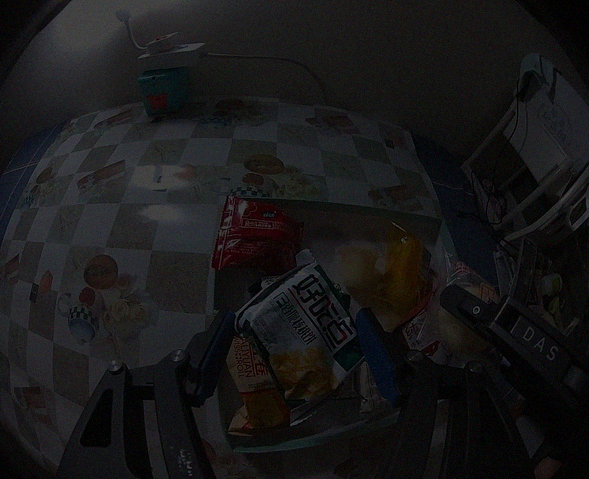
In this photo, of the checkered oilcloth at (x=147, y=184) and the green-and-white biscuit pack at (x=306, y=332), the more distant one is the checkered oilcloth.
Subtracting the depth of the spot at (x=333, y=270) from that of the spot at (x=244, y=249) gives -5 centimeters.
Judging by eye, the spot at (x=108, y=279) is 18 centimeters from the camera.
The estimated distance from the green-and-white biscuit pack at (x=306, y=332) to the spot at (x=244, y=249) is 10 centimeters.
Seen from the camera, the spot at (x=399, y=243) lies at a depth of 24 centimeters.
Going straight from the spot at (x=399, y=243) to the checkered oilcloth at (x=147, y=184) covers 32 centimeters.
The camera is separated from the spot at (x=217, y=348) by 9 centimeters.
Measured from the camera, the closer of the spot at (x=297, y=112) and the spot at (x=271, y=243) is the spot at (x=271, y=243).
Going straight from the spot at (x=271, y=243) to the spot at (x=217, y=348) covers 12 centimeters.
